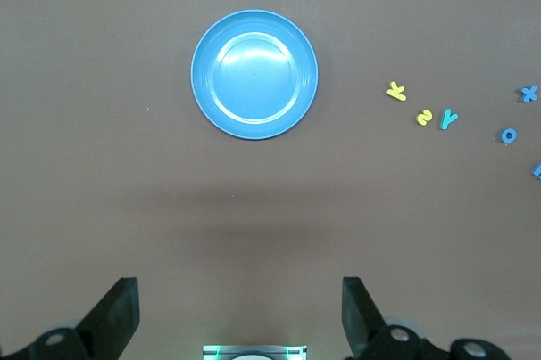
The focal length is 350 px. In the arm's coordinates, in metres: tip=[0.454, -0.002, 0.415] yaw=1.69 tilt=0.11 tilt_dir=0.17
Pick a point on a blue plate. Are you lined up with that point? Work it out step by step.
Blue plate: pixel (253, 65)
Where the gripper would land: (255, 142)
Error right in the image ≈ 0.000 m
Error up in the image ≈ 0.124 m
Image right, in the arm's axes = (cos(yaw), sin(yaw)) = (cos(1.69), sin(1.69)) = (-0.119, 0.993)
Image up, in the arm's axes = (-sin(yaw), cos(yaw)) = (-0.993, -0.119)
Move = error right * image right + error up * image up = 0.000 * (-0.119, 0.993) + 0.124 * (-0.993, -0.119) = (-0.123, -0.015) m
Goal = tip + move = (0.454, -0.002) + (-0.123, -0.015) = (0.331, -0.017) m
Length of the move = sqrt((-0.123)^2 + (-0.015)^2) = 0.124 m
Lined up (within 0.02 m)? 0.124 >= 0.02, so no
